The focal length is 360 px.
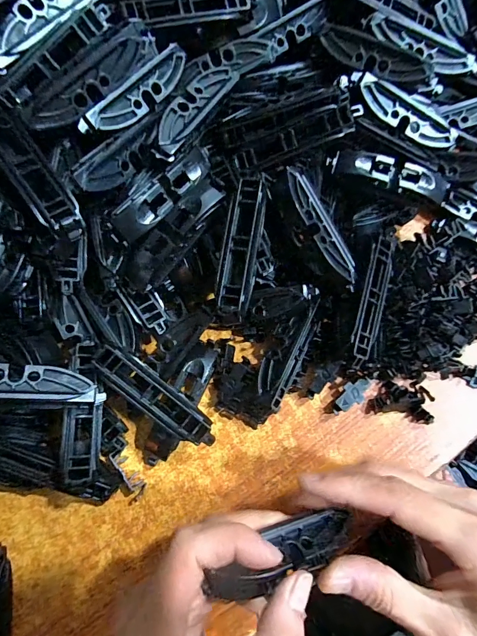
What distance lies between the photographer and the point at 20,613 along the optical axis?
0.203m

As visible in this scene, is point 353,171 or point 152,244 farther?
point 353,171

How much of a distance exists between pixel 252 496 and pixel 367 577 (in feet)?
0.262

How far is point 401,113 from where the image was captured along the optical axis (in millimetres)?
231

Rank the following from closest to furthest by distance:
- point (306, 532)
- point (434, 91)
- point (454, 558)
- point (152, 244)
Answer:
point (454, 558), point (306, 532), point (152, 244), point (434, 91)

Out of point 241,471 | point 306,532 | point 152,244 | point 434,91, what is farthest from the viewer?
point 434,91

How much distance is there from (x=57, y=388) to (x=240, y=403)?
104 millimetres

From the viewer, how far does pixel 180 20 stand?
0.211m

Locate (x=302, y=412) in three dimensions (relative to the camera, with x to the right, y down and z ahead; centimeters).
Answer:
(4.2, 6.1, 23.5)

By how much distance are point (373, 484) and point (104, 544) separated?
0.160 m

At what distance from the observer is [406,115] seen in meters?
0.231

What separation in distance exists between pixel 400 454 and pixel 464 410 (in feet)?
0.170

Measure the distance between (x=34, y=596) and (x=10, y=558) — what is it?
0.99 inches

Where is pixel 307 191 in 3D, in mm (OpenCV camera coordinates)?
(39, -73, 207)

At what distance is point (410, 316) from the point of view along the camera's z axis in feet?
0.729

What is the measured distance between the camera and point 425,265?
0.224 metres

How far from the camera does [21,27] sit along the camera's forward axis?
183 mm

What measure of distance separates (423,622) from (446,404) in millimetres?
124

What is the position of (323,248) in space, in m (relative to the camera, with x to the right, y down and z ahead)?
(0.048, -0.039, 0.204)

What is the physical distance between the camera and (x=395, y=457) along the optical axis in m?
0.226

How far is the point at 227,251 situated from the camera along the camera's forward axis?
0.640ft

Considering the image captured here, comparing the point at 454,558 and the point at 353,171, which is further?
the point at 353,171

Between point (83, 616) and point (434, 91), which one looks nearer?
point (83, 616)
